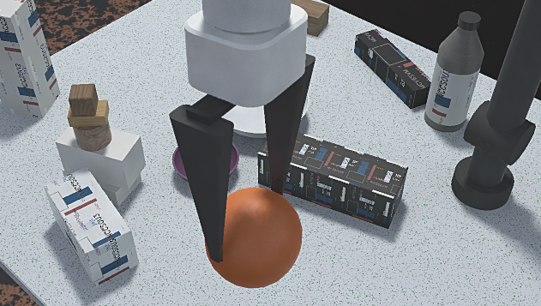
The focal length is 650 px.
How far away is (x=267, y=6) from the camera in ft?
1.149

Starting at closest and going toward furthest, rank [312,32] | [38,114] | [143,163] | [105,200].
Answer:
[105,200], [143,163], [38,114], [312,32]

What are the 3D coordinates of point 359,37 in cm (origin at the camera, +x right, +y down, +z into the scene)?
(16.0, -20.7, 117.2)

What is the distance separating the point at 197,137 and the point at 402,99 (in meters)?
0.784

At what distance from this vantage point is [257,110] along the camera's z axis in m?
1.088

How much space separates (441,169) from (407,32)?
64.9 cm

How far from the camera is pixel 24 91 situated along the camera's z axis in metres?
1.040

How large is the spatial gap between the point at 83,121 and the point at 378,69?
52.9cm

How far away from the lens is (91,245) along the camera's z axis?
2.650 ft

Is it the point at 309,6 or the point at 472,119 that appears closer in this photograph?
the point at 472,119

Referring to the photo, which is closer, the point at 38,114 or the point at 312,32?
the point at 38,114

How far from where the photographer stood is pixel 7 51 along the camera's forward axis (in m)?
0.986

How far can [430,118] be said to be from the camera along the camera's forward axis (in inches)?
41.57

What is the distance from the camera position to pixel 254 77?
0.361 m

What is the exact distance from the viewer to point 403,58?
3.700 feet

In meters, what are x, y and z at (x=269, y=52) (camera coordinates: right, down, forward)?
(0.000, -0.055, 0.357)

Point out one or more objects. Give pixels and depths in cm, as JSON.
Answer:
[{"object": "box", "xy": [393, 68], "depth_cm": 110.9}, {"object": "block", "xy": [107, 160], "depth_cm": 89.8}, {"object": "bottle", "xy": [454, 75], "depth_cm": 97.6}]

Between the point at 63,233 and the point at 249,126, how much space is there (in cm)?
33.4
